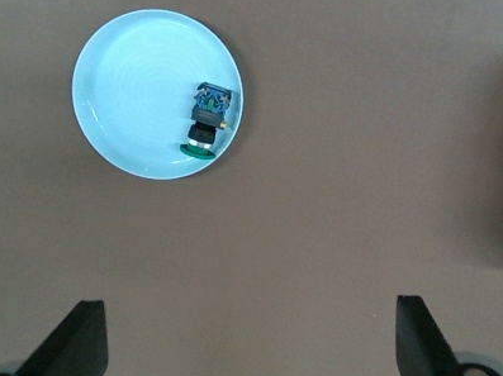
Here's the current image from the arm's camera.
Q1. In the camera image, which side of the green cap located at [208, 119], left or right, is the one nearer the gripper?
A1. right

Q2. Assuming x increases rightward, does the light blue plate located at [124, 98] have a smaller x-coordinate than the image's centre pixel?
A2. yes

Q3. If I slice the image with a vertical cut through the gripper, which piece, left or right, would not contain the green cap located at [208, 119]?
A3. right

